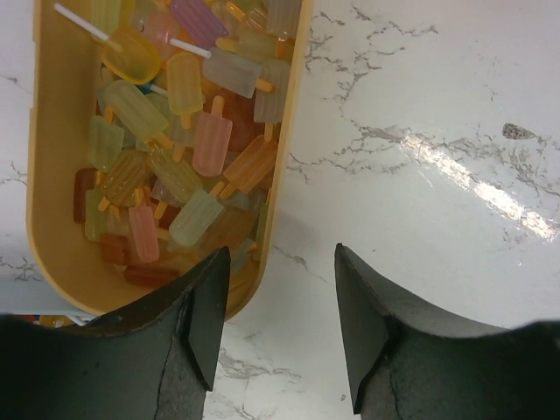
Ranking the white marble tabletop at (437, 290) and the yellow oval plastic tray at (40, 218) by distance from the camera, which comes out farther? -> The white marble tabletop.
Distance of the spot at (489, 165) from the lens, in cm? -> Approximately 16.5cm.
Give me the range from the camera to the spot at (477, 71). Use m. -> Approximately 0.159m.
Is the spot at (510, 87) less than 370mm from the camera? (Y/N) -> Y.
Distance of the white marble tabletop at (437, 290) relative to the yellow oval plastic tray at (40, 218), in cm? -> Approximately 19.0cm.
